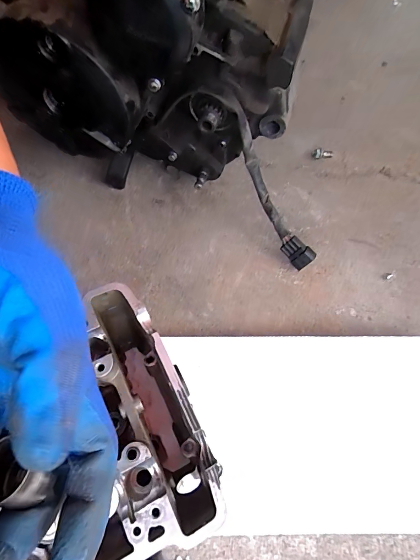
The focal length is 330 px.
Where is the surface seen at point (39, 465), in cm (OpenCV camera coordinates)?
(-5.3, 5.8, 10.5)

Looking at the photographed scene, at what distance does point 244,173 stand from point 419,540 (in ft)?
1.440

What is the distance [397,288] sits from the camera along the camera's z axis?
396 mm

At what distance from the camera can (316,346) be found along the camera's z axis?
35.2 cm

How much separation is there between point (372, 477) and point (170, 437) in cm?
18.9

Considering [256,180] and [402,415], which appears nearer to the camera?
[402,415]

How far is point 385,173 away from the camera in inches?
18.43

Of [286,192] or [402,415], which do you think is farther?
[286,192]

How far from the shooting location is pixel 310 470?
309 millimetres

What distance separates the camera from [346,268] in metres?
0.408

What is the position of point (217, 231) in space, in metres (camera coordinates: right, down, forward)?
(0.010, -0.062, 0.428)

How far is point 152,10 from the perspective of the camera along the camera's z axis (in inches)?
8.11

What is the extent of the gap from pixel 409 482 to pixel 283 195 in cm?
34.2

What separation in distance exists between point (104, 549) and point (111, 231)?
311 mm

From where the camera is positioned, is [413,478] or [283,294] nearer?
[413,478]

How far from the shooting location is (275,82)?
0.954ft

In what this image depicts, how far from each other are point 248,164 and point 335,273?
0.165 m

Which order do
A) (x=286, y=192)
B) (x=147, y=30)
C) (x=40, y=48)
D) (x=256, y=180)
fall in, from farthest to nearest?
1. (x=286, y=192)
2. (x=256, y=180)
3. (x=40, y=48)
4. (x=147, y=30)

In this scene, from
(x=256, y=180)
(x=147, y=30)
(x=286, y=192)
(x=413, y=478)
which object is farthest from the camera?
(x=286, y=192)

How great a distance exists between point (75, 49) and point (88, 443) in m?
0.263

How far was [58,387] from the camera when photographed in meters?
0.112

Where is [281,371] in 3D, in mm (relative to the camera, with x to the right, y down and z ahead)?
(74, 95, 345)

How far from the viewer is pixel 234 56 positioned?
0.943ft
